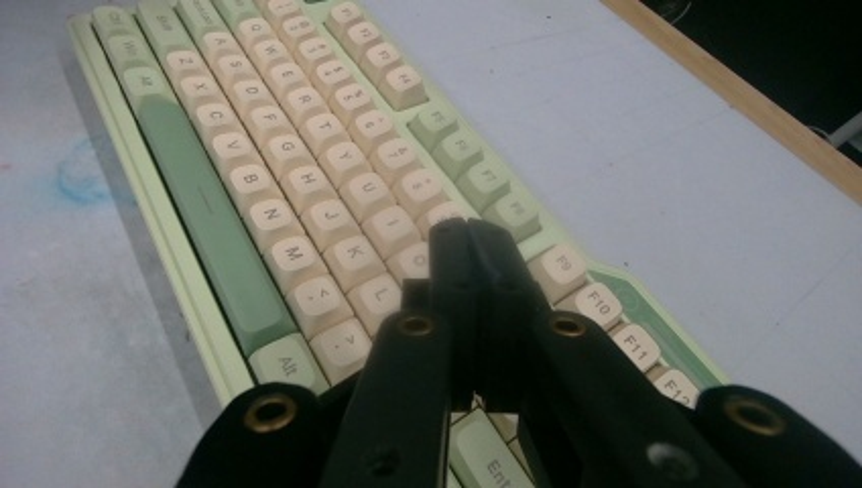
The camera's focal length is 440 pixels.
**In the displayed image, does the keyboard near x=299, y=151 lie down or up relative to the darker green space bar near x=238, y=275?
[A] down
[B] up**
B

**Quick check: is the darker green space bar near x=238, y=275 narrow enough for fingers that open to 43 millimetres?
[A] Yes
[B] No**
A

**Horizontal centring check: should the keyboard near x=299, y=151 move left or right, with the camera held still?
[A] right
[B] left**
A

